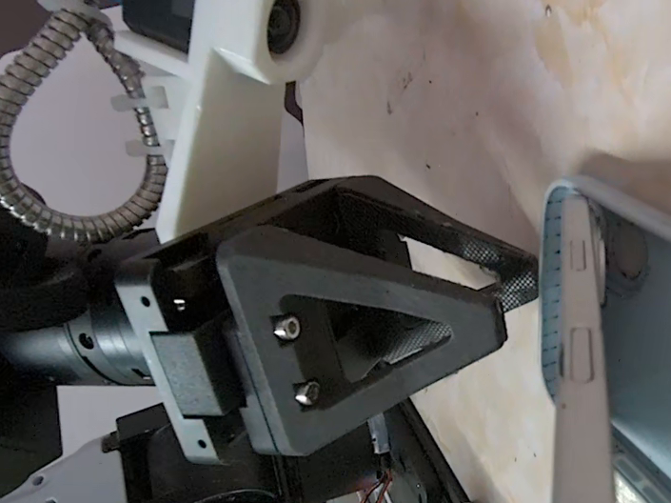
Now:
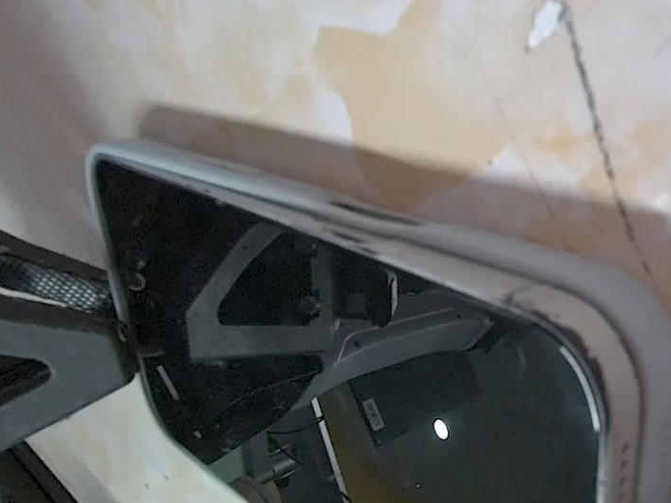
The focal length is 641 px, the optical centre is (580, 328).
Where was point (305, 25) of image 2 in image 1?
out of view
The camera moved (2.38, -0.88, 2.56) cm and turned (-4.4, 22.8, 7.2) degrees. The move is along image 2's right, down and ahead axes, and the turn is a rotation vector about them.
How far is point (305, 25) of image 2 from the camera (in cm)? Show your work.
In image 1: out of view, so can't triangulate
Depth ~ 10.8 cm
